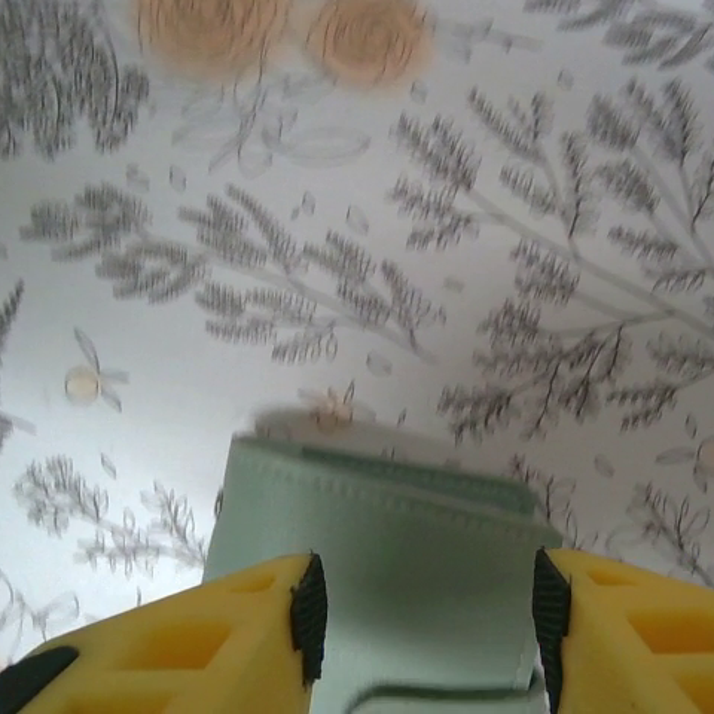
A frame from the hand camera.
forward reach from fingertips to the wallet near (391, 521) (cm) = 3
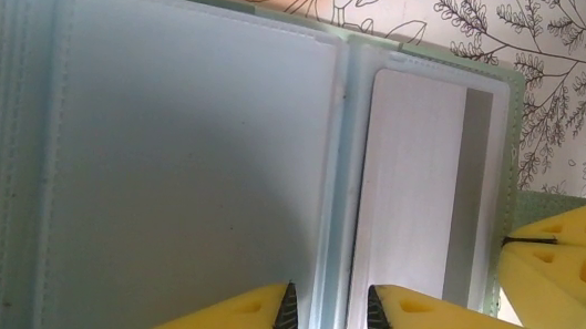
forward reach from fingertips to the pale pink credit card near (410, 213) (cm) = 3
